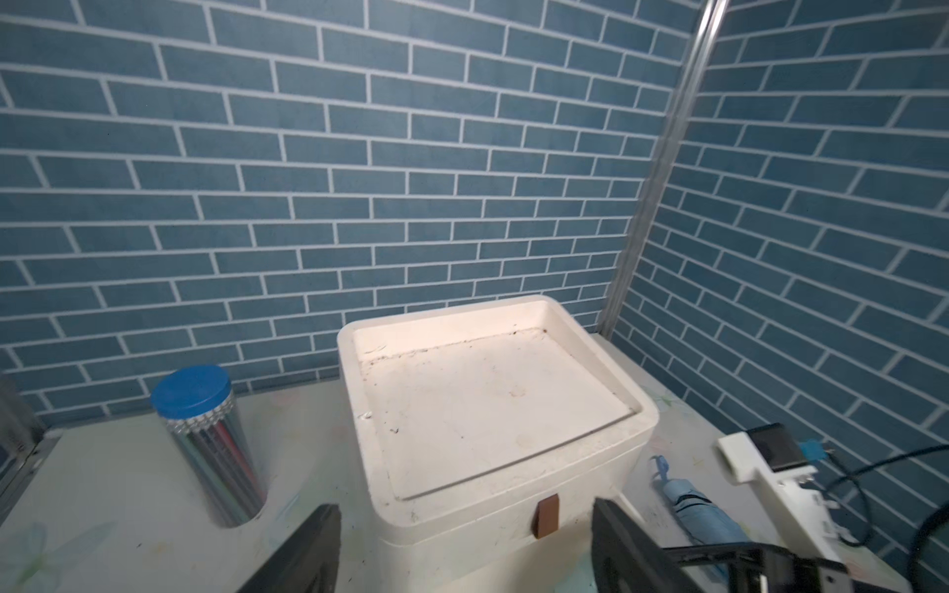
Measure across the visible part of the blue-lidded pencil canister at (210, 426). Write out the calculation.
Real span ≈ 20.8 cm
Opposite edges: (178, 370), (259, 511)
Span in the image = sqrt((259 - 178)^2 + (511 - 370)^2) = 163 px
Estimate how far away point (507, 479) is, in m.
0.245
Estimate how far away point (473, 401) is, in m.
0.309
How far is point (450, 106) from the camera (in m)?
0.535
